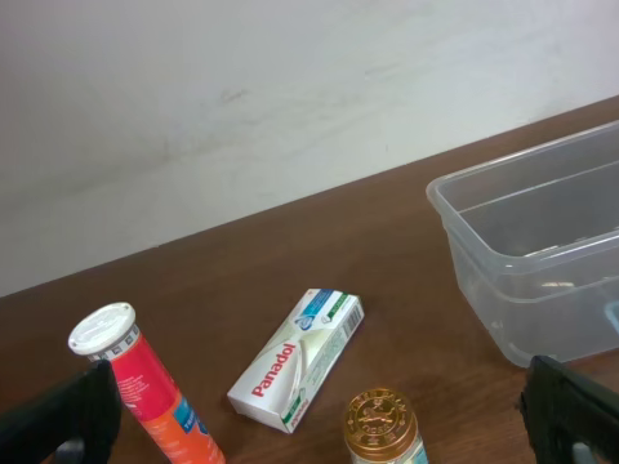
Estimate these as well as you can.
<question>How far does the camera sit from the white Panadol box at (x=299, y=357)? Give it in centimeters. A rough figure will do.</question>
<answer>That's 31 cm.</answer>
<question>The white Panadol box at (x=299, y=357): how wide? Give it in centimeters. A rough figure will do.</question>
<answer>Somewhere near 5 cm.</answer>
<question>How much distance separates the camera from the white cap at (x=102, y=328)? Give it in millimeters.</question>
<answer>About 202 mm from the camera.</answer>
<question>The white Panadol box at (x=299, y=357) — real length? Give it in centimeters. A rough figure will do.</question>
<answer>Somewhere around 12 cm.</answer>
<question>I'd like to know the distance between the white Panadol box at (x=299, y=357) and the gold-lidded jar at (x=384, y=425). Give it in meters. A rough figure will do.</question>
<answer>About 0.11 m.</answer>
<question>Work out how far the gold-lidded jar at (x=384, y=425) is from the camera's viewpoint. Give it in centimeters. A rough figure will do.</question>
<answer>About 21 cm from the camera.</answer>
